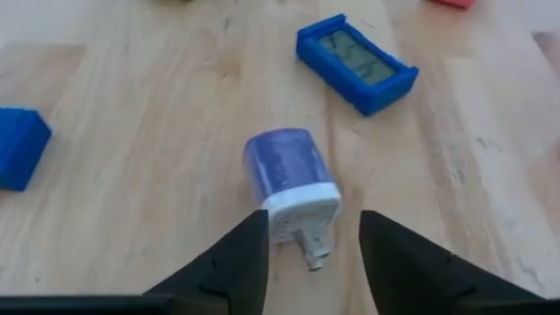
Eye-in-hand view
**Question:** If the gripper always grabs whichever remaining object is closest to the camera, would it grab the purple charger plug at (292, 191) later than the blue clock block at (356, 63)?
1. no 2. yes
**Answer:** 1.

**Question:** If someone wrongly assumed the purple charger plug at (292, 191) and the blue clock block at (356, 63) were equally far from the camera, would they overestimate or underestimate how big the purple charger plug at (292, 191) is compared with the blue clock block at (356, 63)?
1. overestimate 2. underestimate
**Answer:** 1.

